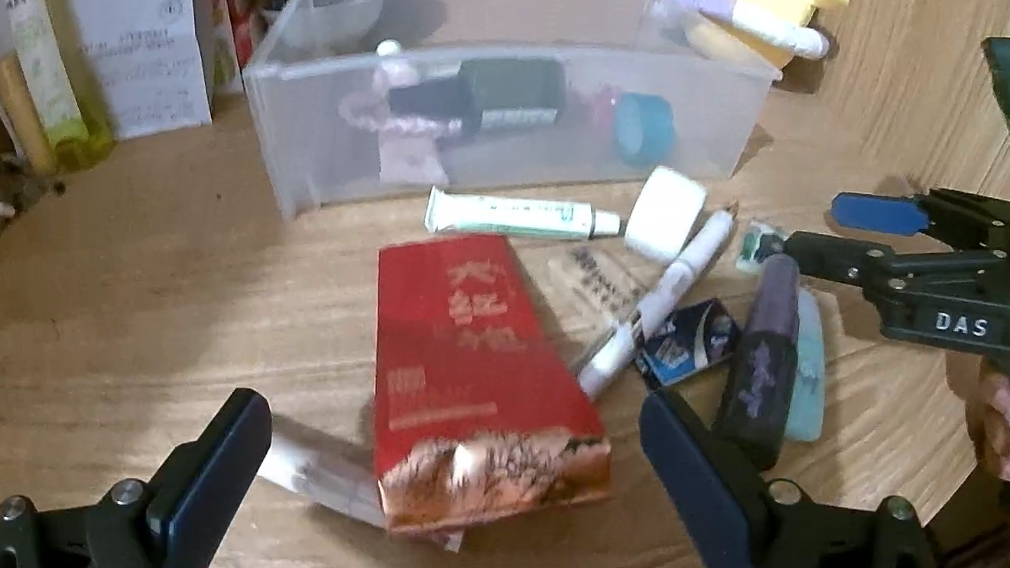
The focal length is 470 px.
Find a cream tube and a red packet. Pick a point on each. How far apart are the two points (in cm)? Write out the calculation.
Cream tube: pixel (449, 215), depth ≈ 20.5 cm
Red packet: pixel (488, 429), depth ≈ 10.2 cm
Gap in the image plane ≈ 6.0 cm
Depth gap = 20.5 − 10.2 = 10.3 cm
Total distance = √(gap in the image plane² + depth gap²) = √(6.0² + 10.3²) = 11.9 cm
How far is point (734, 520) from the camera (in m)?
0.06
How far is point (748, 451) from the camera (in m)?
0.11
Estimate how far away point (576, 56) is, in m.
0.18
